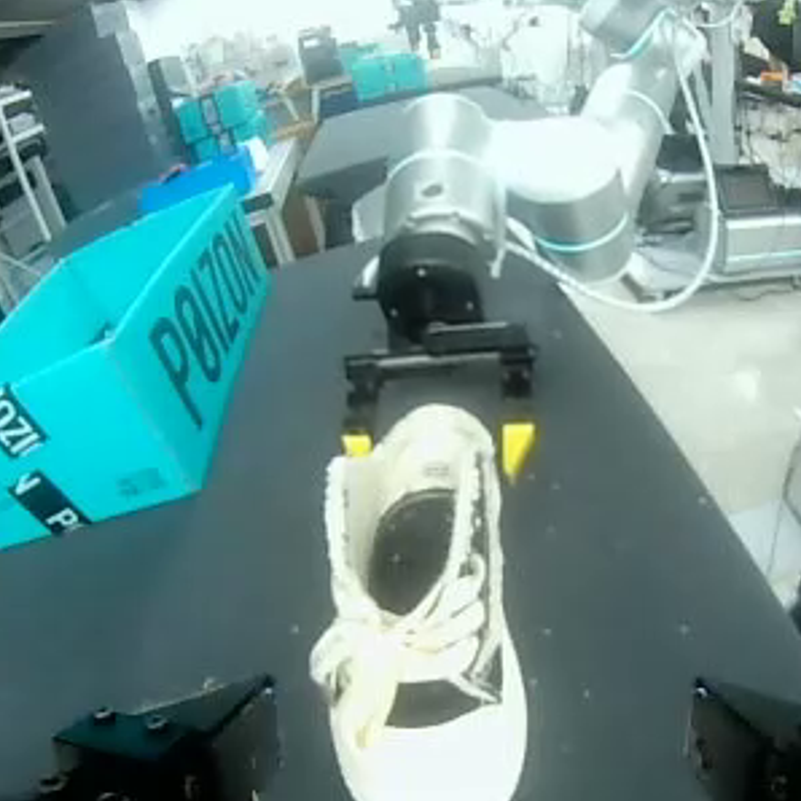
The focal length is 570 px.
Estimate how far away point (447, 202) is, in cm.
39.0
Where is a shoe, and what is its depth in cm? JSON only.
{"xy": [415, 662], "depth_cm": 23.4}
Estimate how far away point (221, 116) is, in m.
1.548
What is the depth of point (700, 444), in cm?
137.6
